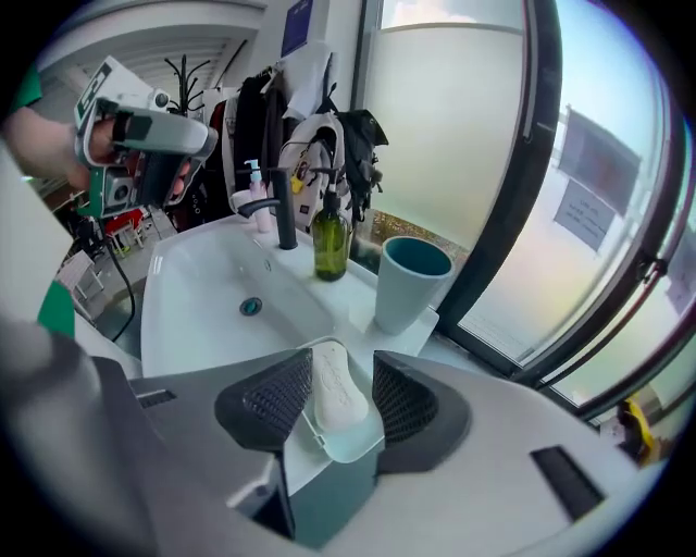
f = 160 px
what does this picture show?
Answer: a wide-angle view of a gripper with its jaws on either side of a bar of soap by a white sink, with hanging clothes and glass panels in the background.
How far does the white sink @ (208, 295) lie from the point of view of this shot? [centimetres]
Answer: 37.9 centimetres.
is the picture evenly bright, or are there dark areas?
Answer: daylight from the glass panels makes most of it bright, but the corners are dark from the fisheye lens.
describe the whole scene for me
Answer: a gripper is reaching toward a white bar of soap in a dish at the edge of a white sink, with a black faucet, pump bottles and a cup around it. on the left someone is holding another gripper-like device, and clothes and backpacks hang behind the sink. on the right are frosted glass panels with dark frames and some papers stuck on them.
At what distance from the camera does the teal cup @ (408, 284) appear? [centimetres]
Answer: 15.0 centimetres.
